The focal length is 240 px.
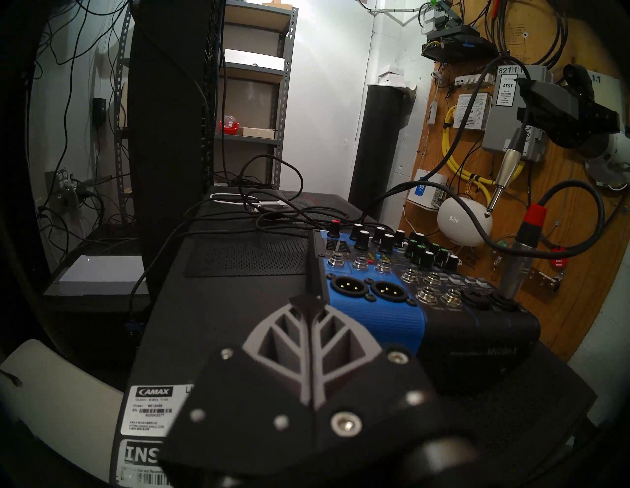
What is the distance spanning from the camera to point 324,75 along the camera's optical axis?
62.03 inches

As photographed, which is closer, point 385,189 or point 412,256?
point 412,256

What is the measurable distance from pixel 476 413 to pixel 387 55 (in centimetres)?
211.4

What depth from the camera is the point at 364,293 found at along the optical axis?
13.2cm

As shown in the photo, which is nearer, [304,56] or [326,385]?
[326,385]

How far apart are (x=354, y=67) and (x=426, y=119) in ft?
2.256

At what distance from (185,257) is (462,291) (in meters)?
0.249

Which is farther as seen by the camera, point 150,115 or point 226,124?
point 226,124

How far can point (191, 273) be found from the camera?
0.218 meters

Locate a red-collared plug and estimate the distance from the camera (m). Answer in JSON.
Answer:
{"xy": [532, 221], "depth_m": 0.120}

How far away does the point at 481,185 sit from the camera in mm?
1064

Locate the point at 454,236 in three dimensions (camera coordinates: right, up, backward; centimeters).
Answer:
(67.1, 3.1, -110.2)

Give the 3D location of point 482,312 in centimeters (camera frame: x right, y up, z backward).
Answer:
(9.6, -4.0, -12.6)

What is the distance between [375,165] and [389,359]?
5.836 ft

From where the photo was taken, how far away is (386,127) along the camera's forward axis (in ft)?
5.249

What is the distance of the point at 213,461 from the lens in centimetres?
4.1

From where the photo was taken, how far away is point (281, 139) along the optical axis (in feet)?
4.633

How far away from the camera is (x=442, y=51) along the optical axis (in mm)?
1007
